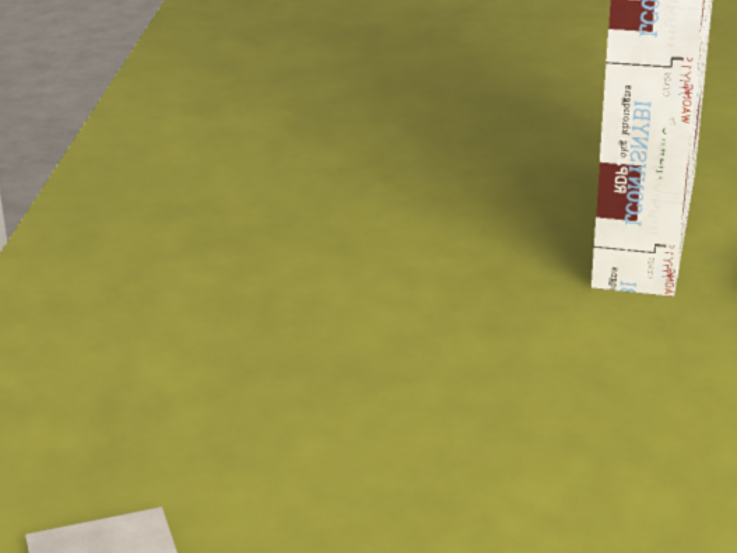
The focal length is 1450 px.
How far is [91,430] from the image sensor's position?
80.6cm

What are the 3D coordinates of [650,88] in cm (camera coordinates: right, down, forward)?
(16.8, -11.2, 87.1)

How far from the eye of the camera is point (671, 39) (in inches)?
33.64

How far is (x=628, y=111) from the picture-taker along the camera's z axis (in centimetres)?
88.1

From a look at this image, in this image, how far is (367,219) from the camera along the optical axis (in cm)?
103.9

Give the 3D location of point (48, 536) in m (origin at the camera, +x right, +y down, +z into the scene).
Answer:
(-0.159, 0.129, 0.715)

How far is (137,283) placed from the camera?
3.146ft

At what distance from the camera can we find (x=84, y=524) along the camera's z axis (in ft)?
2.375

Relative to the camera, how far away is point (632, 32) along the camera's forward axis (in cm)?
85.8

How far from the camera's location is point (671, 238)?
0.912 metres

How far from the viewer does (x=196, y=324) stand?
0.910 metres
